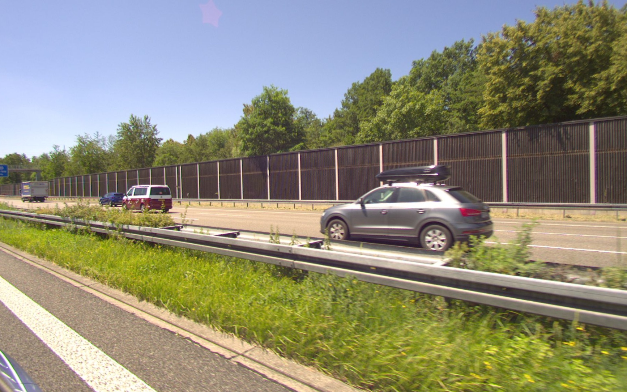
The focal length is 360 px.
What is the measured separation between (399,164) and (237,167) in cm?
1803

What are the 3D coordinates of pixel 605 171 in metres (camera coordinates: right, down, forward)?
(14.63, -1.22, 18.82)

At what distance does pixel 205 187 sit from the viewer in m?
40.8

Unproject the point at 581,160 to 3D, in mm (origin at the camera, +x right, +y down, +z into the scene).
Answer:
(13885, -1815, 19367)

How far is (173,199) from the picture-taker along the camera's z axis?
22510 mm

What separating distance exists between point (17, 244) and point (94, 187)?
203 feet

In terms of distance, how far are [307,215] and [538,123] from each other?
655 inches

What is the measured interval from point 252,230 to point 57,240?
6.06m

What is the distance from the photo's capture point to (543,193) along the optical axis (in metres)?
20.4

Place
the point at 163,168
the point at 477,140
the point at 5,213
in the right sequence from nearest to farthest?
the point at 5,213 → the point at 477,140 → the point at 163,168

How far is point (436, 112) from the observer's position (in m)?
26.5

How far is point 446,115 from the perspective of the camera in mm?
26322

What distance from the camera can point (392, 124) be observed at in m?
27.1

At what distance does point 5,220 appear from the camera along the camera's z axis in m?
17.2

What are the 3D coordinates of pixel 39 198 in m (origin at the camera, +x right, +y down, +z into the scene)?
(-46.21, 0.38, 58.75)

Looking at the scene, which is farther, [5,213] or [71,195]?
[71,195]

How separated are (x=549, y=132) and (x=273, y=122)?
22.6 m

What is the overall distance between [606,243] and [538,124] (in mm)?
21619

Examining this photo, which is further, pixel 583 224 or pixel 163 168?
pixel 163 168

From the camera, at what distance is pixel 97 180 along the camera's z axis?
62359 millimetres

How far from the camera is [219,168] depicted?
3903 centimetres

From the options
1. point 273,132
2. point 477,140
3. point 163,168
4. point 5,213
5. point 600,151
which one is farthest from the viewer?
point 163,168
